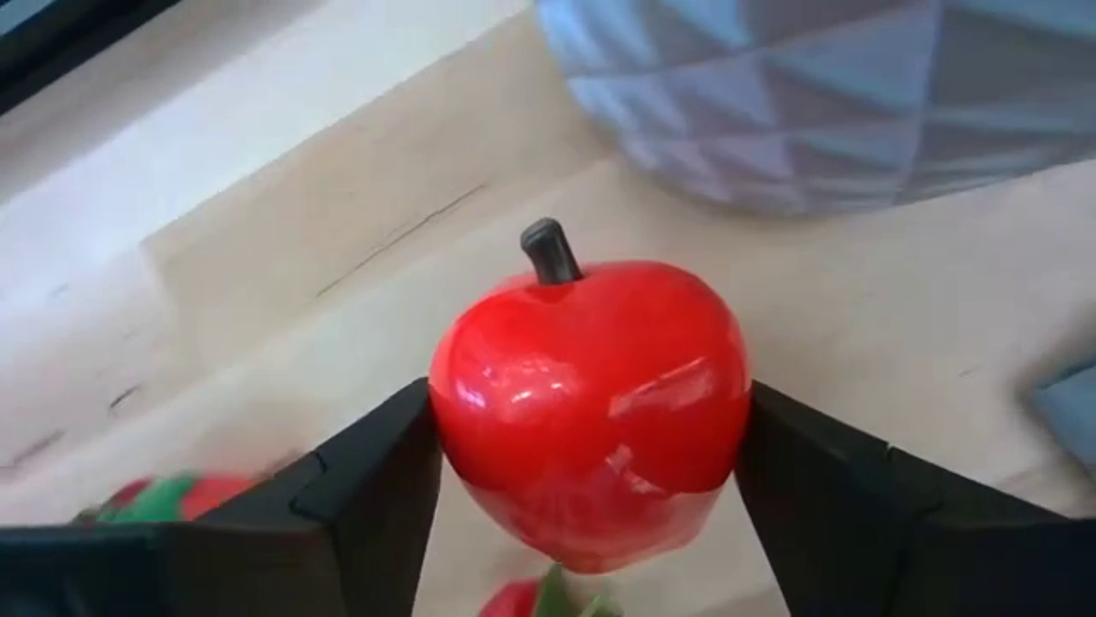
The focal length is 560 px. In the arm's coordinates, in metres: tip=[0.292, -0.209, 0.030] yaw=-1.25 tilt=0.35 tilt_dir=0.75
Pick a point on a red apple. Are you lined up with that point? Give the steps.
Red apple: pixel (591, 412)
Going straight down, the gripper lands at: (598, 400)
Error right in the picture ~ 0.001 m
Error up in the picture ~ 0.005 m (measured parallel to the ground, though from here the point appears below the landing spot)
Picture right, in the arm's axes = (cos(yaw), sin(yaw)) = (cos(-1.25), sin(-1.25)) = (0.315, -0.949)
Picture up, in the arm's axes = (-sin(yaw), cos(yaw)) = (0.949, 0.315)
Move = error right * picture right + error up * picture up = 0.001 * (0.315, -0.949) + 0.005 * (0.949, 0.315) = (0.005, 0.001) m
Goal = tip + move = (0.292, -0.209) + (0.005, 0.001) = (0.297, -0.208) m
Length of the move = sqrt(0.005**2 + 0.001**2) = 0.005 m
Lined up (within 0.02 m)? 0.005 < 0.02, so yes
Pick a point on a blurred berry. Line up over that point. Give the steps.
Blurred berry: pixel (163, 497)
Going straight down, the gripper lands at: (598, 400)
Error right in the picture ~ -0.103 m
Error up in the picture ~ -0.028 m
Picture right, in the arm's axes = (cos(yaw), sin(yaw)) = (cos(-1.25), sin(-1.25)) = (0.315, -0.949)
Picture up, in the arm's axes = (-sin(yaw), cos(yaw)) = (0.949, 0.315)
Move = error right * picture right + error up * picture up = -0.103 * (0.315, -0.949) + (-0.028) * (0.949, 0.315) = (-0.059, 0.089) m
Goal = tip + move = (0.292, -0.209) + (-0.059, 0.089) = (0.233, -0.120) m
Length of the move = sqrt((-0.059)**2 + 0.089**2) = 0.107 m
Lined up already (within 0.02 m)? 0.107 >= 0.02, so no
